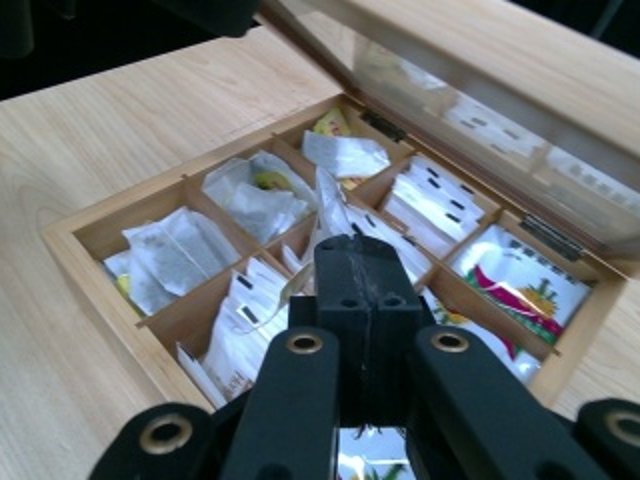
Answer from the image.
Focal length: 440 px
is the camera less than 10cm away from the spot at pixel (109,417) Nope.
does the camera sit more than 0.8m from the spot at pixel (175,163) Nope.
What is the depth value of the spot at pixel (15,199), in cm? 31.8cm.
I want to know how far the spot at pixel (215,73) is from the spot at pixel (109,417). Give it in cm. 35.5cm.
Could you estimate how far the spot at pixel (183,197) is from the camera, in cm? 25.8cm.
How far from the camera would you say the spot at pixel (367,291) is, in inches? 3.4in.
